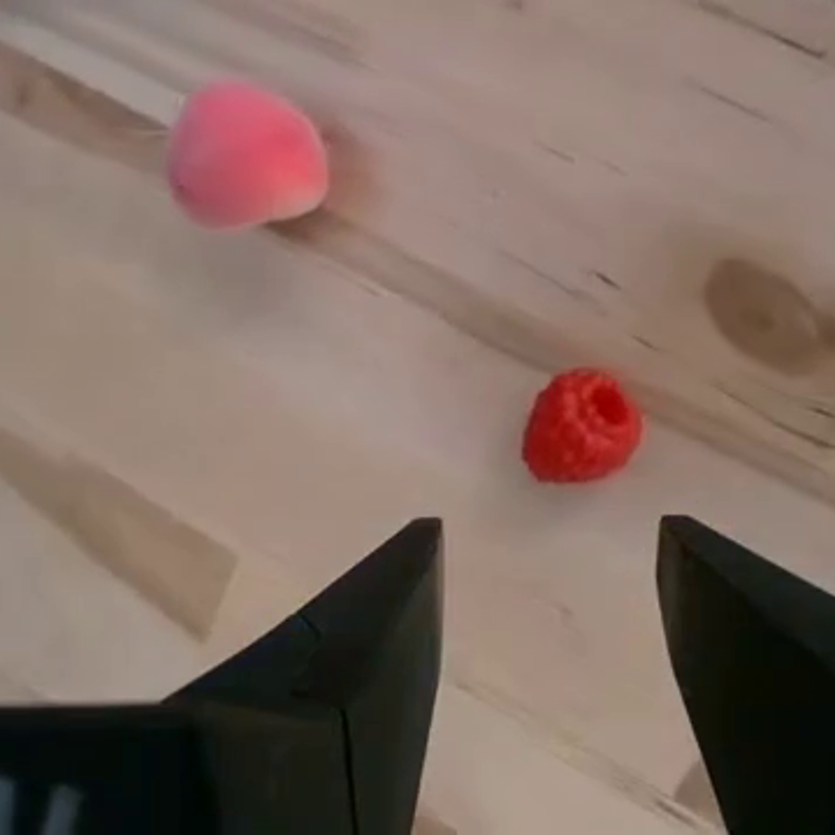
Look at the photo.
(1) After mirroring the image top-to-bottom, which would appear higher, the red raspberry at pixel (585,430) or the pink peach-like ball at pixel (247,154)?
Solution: The red raspberry
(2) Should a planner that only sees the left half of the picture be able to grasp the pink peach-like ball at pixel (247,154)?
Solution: Yes
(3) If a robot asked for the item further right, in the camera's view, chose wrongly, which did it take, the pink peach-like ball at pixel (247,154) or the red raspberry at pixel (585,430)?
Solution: The pink peach-like ball
